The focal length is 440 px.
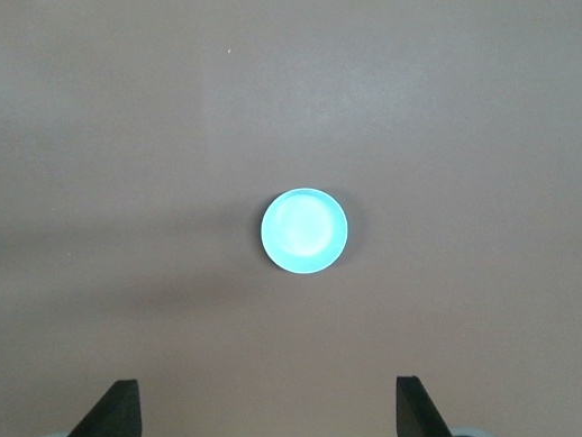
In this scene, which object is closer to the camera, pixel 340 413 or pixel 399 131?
pixel 399 131

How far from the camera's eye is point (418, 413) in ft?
0.398

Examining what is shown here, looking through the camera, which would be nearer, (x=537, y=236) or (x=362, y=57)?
(x=362, y=57)

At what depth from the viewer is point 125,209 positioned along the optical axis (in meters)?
0.627

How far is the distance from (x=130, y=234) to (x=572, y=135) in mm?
664

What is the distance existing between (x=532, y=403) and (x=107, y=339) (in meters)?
0.683

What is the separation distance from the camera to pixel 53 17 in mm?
583

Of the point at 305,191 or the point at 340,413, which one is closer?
the point at 305,191

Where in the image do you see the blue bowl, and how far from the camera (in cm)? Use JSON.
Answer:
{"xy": [303, 230], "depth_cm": 63.7}

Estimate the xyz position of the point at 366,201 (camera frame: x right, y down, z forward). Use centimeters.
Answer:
(11.2, -2.5, 64.2)

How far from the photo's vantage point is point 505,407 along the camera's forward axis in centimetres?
69.3

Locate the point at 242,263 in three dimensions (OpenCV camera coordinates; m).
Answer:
(-0.072, 0.067, 0.648)

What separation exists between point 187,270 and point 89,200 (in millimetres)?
170

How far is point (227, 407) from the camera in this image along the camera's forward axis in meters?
0.672

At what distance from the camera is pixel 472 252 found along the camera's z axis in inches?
25.82

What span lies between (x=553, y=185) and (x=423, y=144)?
212 mm

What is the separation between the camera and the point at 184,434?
0.676 meters

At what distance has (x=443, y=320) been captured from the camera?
66.9 cm
